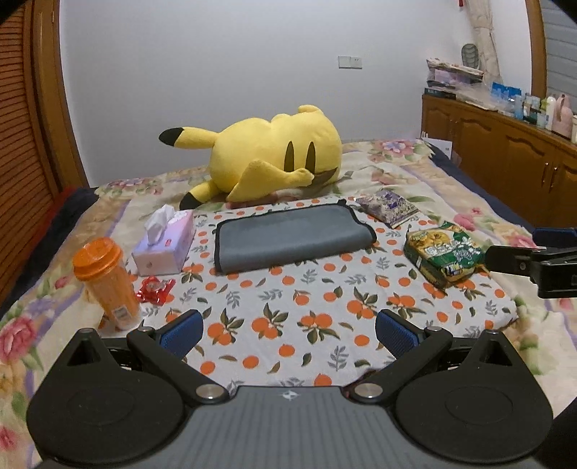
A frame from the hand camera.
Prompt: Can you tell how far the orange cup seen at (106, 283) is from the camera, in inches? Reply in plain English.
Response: The distance from the camera to the orange cup seen at (106, 283) is 12.0 in.

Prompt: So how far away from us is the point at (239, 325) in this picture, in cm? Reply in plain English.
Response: From the lens, the point at (239, 325) is about 37.1 cm away.

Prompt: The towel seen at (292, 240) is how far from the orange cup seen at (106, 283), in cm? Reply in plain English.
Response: The distance of the orange cup seen at (106, 283) from the towel seen at (292, 240) is about 33.3 cm.

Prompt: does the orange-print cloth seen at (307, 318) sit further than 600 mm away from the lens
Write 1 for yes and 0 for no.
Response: 0

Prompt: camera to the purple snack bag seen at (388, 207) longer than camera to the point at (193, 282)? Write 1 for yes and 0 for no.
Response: 1

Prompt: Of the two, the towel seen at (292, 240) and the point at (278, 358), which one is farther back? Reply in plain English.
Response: Of the towel seen at (292, 240) and the point at (278, 358), the more distant from the viewpoint is the towel seen at (292, 240).

